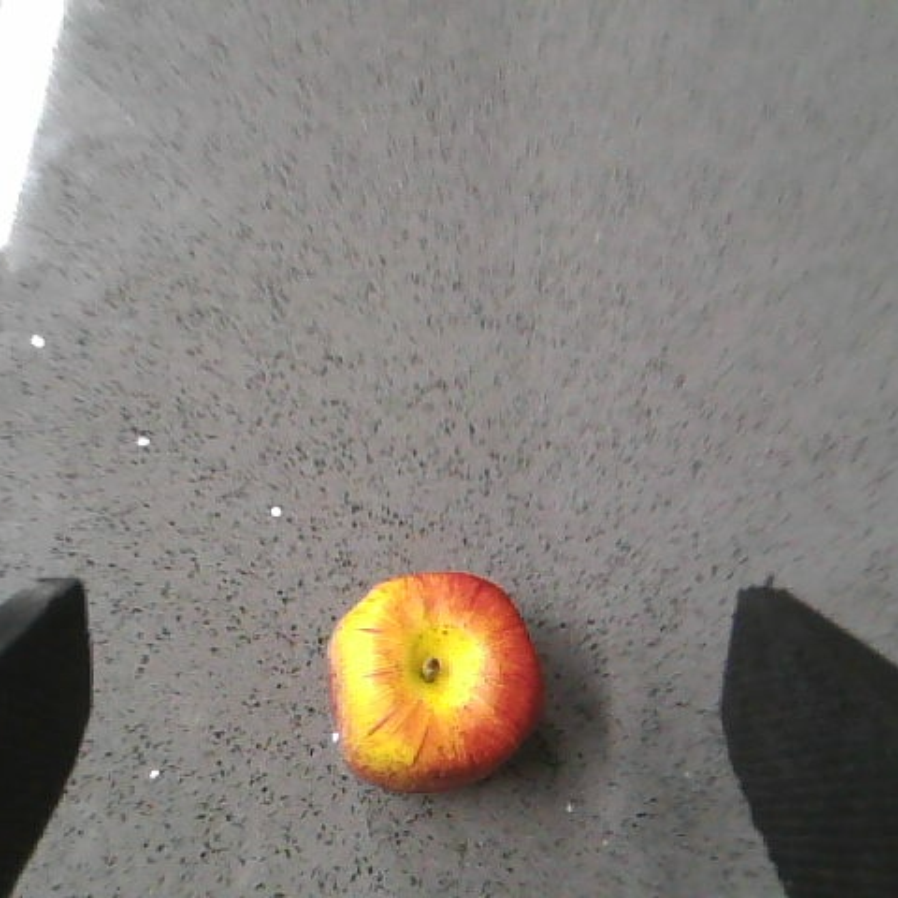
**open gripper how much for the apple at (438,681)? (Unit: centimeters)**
I'd say 6.6 cm.

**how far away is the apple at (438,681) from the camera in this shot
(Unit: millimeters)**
It's roughly 286 mm from the lens.

